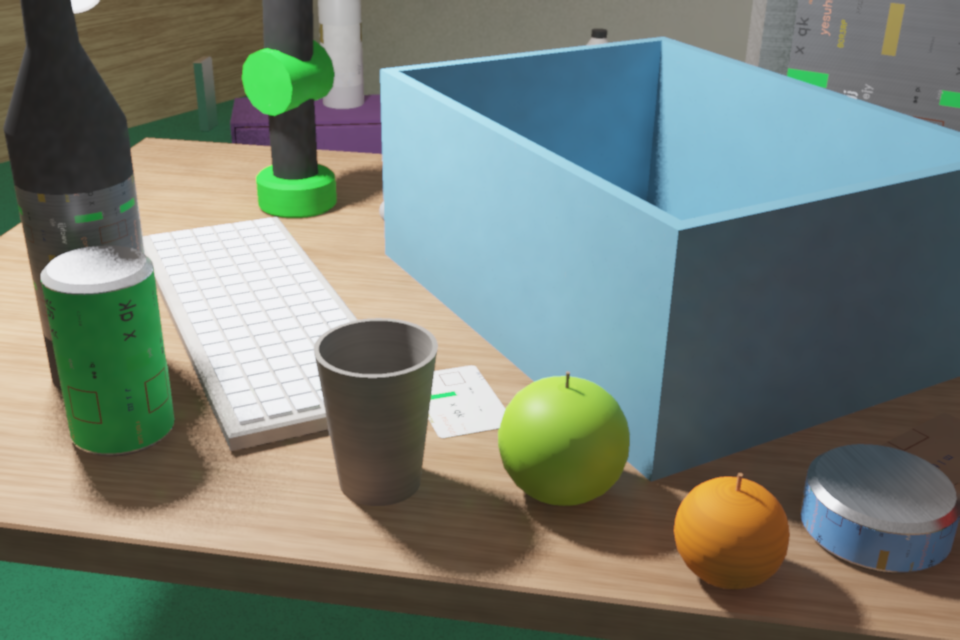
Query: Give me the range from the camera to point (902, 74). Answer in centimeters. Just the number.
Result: 87.2
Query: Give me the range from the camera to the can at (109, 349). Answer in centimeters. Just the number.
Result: 64.7
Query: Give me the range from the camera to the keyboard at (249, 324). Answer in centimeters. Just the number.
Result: 81.6
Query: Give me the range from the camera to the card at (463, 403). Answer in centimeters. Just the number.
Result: 74.9
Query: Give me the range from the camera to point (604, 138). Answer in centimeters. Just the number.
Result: 103.6
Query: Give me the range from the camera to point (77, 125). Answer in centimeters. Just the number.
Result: 67.0
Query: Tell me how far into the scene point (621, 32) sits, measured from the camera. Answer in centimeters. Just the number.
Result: 335.7
